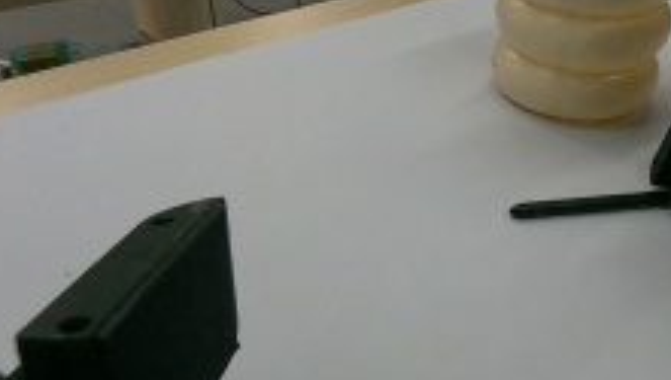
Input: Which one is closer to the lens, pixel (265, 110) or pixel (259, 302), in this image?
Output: pixel (259, 302)
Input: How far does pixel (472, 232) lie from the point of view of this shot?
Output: 30.0 cm
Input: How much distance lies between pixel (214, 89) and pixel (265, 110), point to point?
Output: 4.7 cm
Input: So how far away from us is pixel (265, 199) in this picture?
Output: 32.8 cm
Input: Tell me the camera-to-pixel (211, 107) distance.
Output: 40.9 cm
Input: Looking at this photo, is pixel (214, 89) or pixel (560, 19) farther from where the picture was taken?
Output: pixel (214, 89)
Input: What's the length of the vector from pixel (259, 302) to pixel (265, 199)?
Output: 7.1 cm
